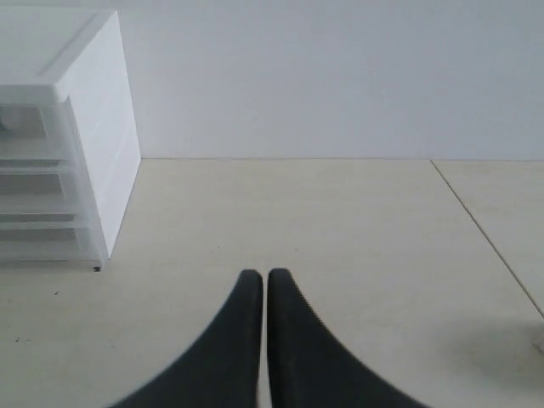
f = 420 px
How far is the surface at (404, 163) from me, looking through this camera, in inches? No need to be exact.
The range from the camera to the surface at (404, 163) is 29 inches.
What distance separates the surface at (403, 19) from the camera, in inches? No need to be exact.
Along the camera's viewing axis, the surface at (403, 19) is 23 inches out.
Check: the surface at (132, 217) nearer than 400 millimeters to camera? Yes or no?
no
